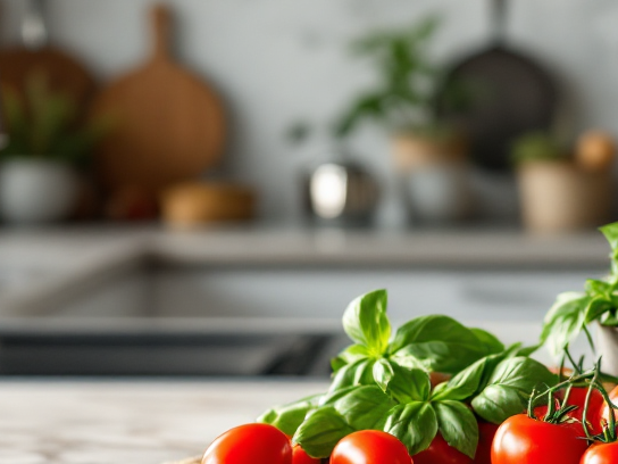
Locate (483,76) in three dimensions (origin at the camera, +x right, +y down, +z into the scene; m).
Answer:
(0.41, -0.36, 3.54)

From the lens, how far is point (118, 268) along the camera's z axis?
286cm

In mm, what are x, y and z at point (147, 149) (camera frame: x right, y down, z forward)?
(-382, -195, 3599)

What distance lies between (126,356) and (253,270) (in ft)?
3.91

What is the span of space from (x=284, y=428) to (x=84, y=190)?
104 inches

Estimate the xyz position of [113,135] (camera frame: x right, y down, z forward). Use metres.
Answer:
(-0.46, -0.23, 3.59)

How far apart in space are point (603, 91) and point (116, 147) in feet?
3.79

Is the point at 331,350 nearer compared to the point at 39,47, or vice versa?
the point at 331,350

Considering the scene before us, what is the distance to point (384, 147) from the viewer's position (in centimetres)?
363

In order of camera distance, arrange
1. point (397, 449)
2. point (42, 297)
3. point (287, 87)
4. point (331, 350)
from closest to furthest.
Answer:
point (397, 449) → point (331, 350) → point (42, 297) → point (287, 87)

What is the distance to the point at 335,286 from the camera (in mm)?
2988

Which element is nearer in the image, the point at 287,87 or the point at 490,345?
the point at 490,345

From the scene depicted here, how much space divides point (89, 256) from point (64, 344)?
878 mm

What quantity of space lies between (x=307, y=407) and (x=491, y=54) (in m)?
2.69

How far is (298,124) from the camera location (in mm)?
3594

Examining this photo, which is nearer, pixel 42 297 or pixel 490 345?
pixel 490 345

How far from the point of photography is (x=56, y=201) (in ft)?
11.1

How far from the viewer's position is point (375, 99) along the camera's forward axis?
3368 millimetres

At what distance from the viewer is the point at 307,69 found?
3602 millimetres

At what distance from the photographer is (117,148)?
359 centimetres

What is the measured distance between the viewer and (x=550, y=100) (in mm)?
3520

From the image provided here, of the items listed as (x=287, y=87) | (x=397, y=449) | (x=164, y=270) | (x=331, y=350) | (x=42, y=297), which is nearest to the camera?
(x=397, y=449)

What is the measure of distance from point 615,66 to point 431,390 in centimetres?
275
